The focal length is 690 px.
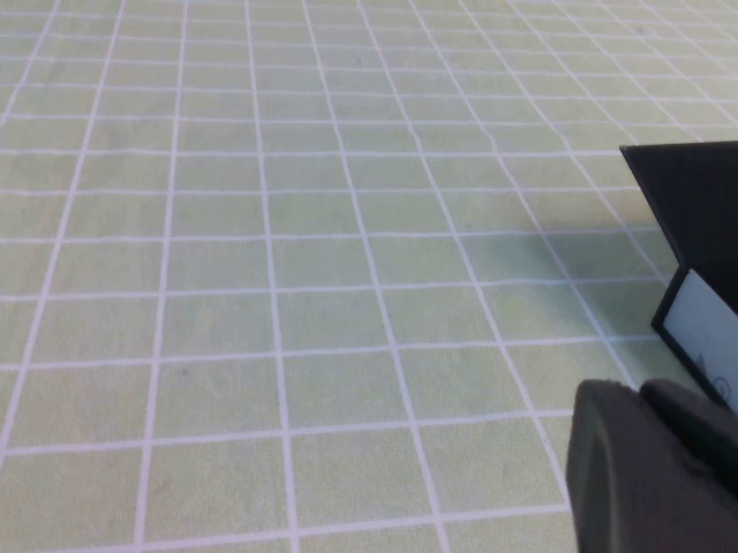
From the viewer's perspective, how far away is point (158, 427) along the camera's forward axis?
0.255 meters

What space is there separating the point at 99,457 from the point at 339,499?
0.084m

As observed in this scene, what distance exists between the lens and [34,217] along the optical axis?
34.2 cm

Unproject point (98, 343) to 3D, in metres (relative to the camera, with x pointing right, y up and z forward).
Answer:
(-0.107, -0.023, 0.283)

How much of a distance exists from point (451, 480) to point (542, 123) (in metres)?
0.290

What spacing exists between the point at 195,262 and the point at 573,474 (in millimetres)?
245

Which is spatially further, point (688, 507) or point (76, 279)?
point (76, 279)

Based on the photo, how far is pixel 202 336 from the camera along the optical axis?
0.290 metres

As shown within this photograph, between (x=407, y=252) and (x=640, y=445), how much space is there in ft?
0.848

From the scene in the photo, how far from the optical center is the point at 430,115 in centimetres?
45.7

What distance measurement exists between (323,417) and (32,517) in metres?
0.102

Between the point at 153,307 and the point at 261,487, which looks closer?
the point at 261,487

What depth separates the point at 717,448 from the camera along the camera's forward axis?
8.9 centimetres

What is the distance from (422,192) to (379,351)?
0.416 ft

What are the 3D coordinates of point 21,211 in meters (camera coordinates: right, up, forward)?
(-0.168, 0.038, 0.344)

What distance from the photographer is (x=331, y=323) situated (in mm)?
303

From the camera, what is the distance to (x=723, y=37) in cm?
60.7

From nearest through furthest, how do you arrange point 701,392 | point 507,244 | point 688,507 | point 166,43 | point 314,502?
point 688,507, point 314,502, point 701,392, point 507,244, point 166,43

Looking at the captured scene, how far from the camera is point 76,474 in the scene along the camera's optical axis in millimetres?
237

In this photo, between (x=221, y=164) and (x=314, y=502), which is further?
(x=221, y=164)

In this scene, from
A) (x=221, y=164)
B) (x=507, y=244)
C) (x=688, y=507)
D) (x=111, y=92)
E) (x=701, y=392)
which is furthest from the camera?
(x=111, y=92)

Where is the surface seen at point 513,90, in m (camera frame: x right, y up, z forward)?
(0.105, 0.140, 0.495)

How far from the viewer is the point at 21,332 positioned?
0.284 metres
